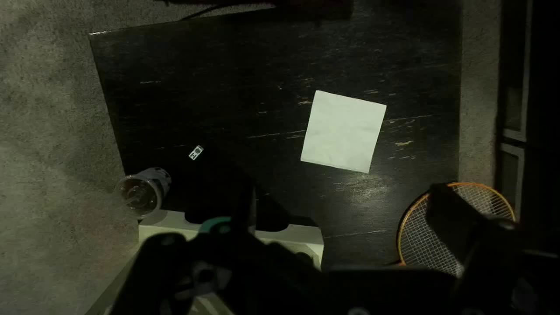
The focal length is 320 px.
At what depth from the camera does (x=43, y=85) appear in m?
1.129

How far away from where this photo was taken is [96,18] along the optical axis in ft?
3.539

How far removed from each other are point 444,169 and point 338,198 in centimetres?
25.8

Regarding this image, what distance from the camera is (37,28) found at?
1077 millimetres

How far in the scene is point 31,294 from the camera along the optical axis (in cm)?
140.1

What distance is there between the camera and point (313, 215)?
80.1 centimetres

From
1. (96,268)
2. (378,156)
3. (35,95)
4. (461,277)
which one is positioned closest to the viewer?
(461,277)

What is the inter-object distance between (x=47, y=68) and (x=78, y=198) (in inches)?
19.63

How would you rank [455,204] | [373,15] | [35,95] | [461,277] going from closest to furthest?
[461,277]
[455,204]
[373,15]
[35,95]

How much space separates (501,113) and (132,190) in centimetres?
118.5

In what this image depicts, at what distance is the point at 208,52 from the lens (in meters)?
0.697

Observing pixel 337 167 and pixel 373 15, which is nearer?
pixel 373 15

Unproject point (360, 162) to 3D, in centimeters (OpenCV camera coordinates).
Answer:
(18.5, 0.7, 76.1)

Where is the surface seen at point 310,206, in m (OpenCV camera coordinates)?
(0.071, 0.116, 0.794)

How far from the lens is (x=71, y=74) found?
44.20 inches

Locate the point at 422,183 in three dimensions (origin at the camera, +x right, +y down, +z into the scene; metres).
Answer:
(0.338, 0.057, 0.774)

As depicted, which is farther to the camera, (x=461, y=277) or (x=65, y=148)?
(x=65, y=148)

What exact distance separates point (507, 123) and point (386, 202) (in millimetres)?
638

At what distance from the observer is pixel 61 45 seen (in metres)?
1.094

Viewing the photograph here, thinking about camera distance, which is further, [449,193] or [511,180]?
[511,180]

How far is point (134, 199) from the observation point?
0.636 metres

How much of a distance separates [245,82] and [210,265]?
2.091 feet

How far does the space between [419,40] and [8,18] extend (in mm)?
1277
